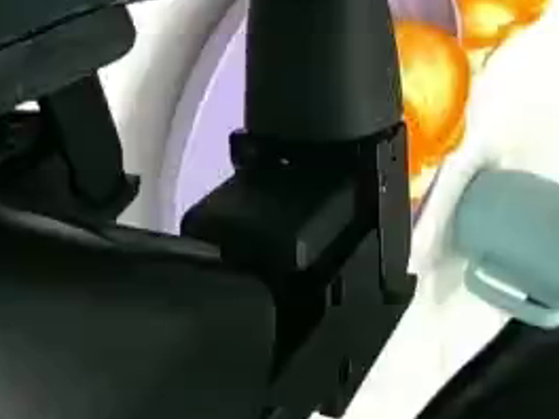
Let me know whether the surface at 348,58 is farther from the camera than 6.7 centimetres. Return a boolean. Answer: true
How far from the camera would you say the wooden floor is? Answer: no wooden floor in view
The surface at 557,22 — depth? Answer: roughly 55.5 centimetres
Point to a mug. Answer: 543,246
